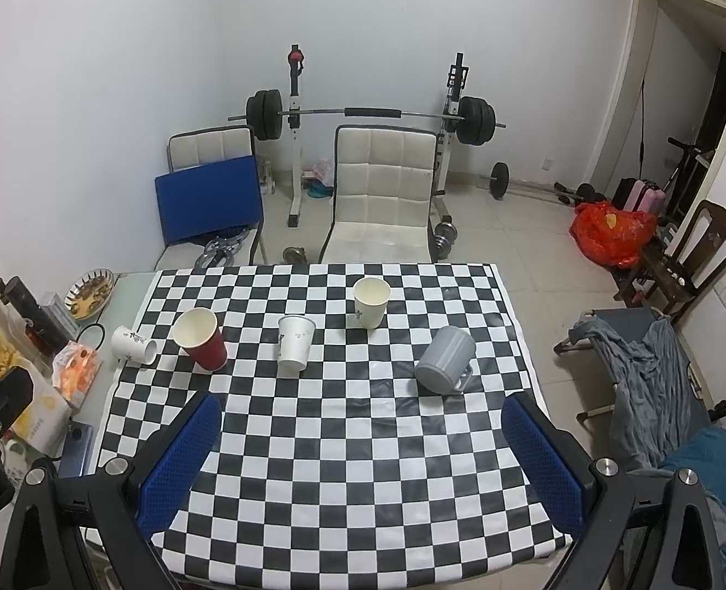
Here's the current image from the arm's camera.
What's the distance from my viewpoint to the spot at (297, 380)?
Approx. 0.62 meters.
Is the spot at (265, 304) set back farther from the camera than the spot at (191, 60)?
No.
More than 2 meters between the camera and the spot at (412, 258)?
No.
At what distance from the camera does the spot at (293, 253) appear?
Approx. 1.80 meters.
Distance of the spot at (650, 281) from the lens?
Approx. 1.88 meters.
